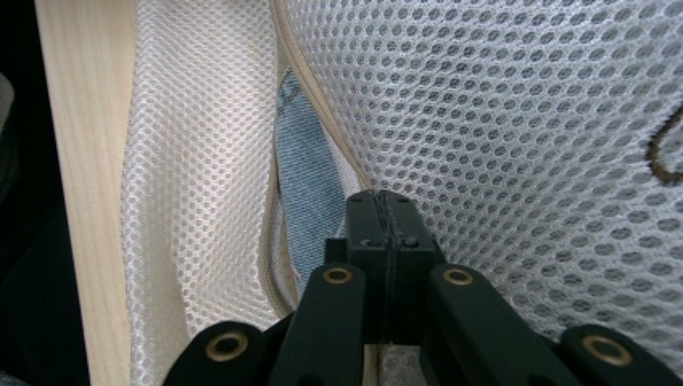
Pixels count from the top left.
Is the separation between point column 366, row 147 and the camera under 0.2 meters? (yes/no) Yes.
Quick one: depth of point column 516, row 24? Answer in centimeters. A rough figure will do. ~8 centimeters.
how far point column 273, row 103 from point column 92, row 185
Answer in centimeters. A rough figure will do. ~9 centimeters.
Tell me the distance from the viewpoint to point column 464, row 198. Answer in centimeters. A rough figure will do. ~10 centimeters.
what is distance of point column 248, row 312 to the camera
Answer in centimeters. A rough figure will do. ~13 centimeters.
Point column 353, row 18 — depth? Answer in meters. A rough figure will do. ~0.13 meters.
